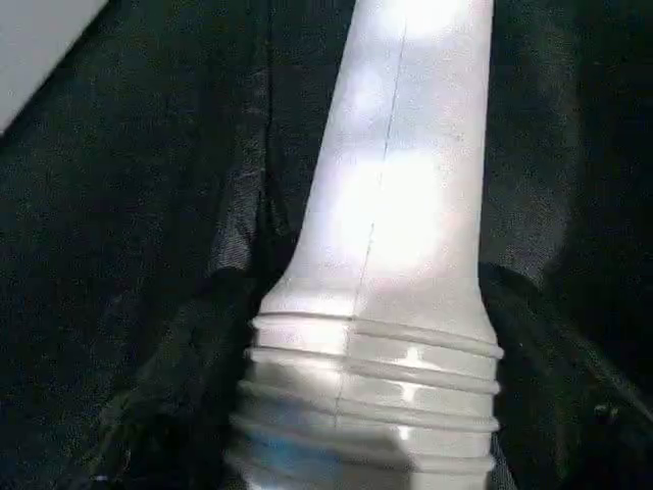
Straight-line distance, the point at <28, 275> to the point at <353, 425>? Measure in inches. Approx. 4.9 inches.
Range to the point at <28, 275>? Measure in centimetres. Approx. 13.2 centimetres.
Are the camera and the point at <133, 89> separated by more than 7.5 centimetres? Yes.
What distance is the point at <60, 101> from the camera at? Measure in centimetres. Approx. 14.5 centimetres.
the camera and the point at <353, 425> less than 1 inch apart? No.
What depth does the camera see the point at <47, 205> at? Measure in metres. Approx. 0.137 metres.
